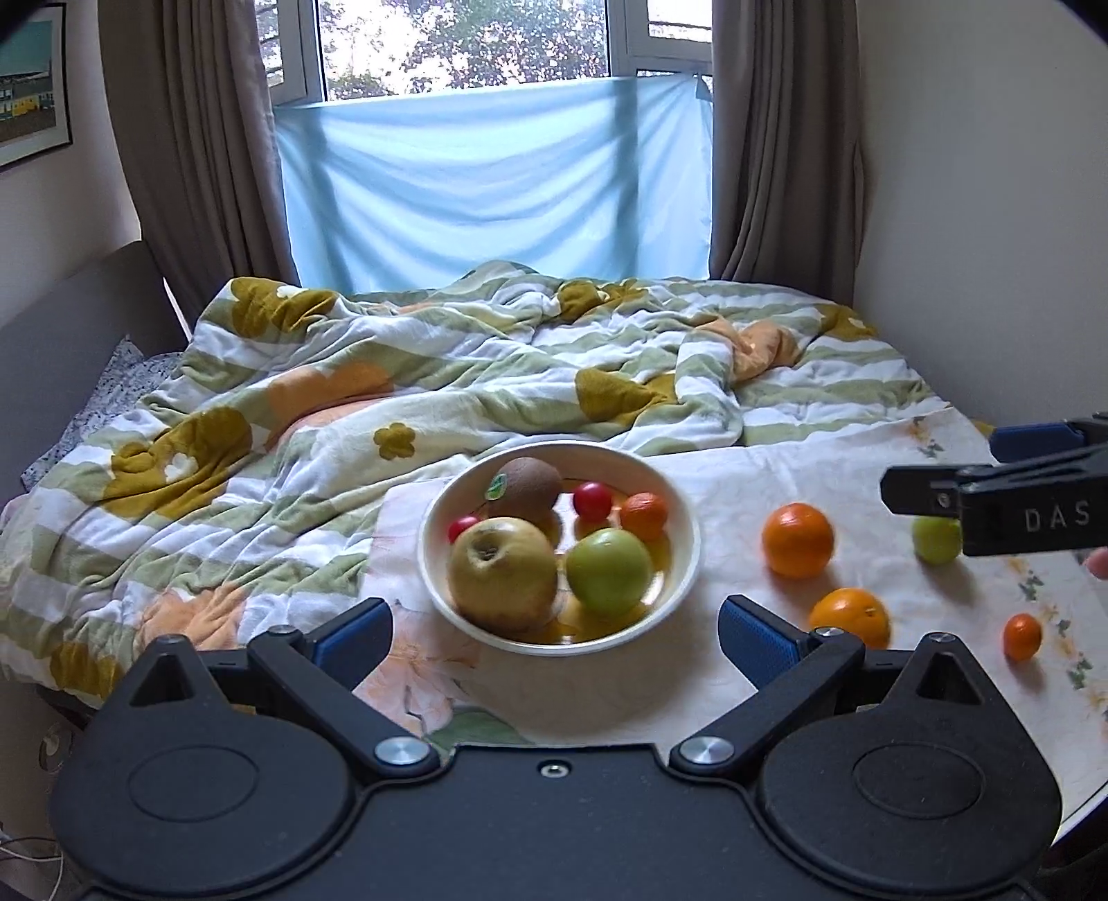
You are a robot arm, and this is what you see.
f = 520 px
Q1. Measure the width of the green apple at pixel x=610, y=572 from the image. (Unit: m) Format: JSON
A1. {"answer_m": 0.051}

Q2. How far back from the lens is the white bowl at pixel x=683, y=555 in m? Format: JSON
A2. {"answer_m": 0.333}

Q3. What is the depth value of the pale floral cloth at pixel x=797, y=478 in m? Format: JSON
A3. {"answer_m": 0.414}

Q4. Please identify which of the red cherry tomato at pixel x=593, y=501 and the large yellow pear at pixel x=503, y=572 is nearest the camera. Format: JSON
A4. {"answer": "large yellow pear"}

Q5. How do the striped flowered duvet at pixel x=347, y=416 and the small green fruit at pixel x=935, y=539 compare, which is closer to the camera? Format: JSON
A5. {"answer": "small green fruit"}

